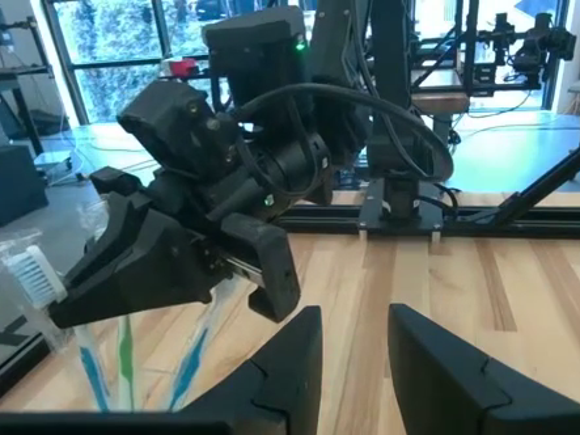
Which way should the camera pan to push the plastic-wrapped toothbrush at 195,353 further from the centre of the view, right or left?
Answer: right
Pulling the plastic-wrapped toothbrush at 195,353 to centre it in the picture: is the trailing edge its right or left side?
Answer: left
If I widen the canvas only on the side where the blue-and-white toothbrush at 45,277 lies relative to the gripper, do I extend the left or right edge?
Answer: left
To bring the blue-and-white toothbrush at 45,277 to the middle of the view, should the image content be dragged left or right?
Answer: right
